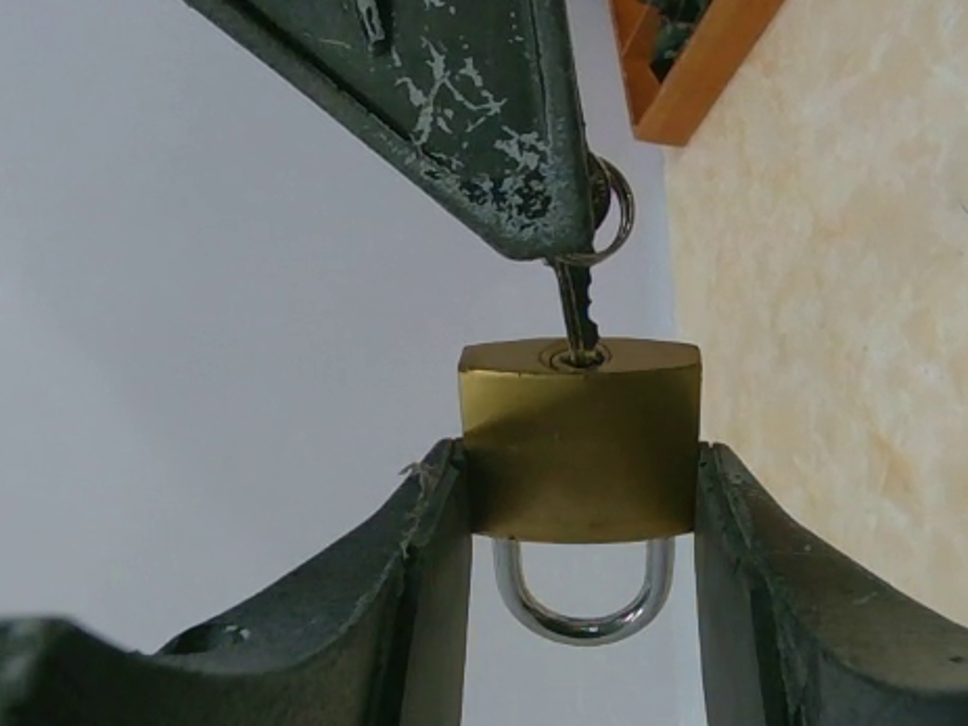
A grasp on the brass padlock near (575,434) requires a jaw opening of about 3.5 centimeters.
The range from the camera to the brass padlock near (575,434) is 13.5 centimeters.
